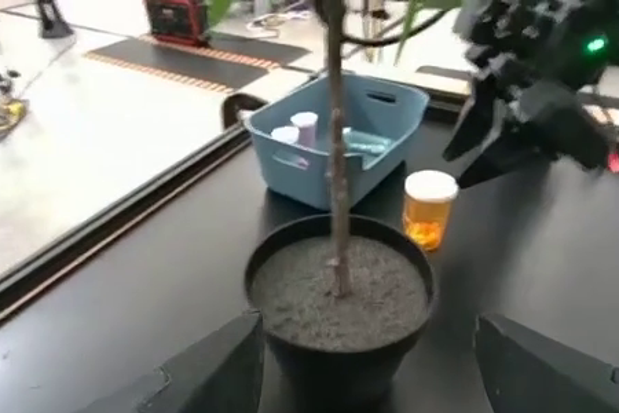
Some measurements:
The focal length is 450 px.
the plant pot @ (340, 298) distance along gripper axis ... 159 mm
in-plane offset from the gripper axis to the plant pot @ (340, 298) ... 6 mm left, then 68 mm down
